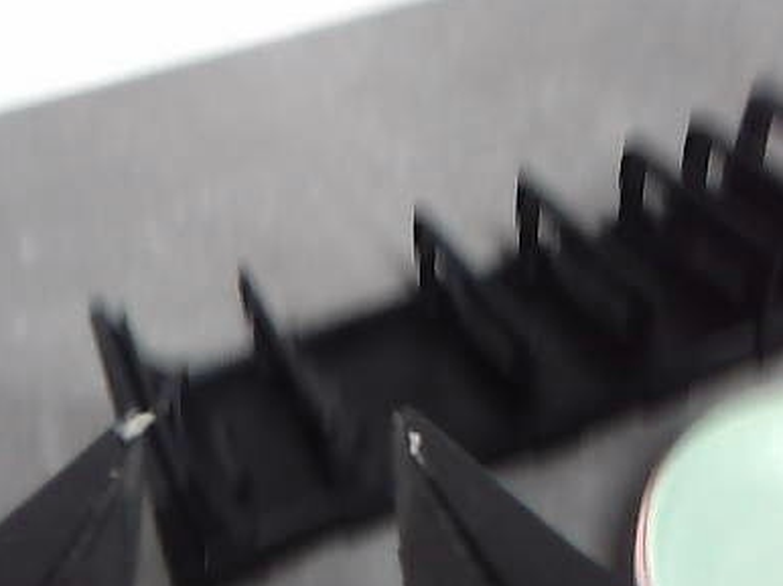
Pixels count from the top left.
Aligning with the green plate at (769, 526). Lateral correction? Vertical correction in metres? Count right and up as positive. 0.215, -0.192
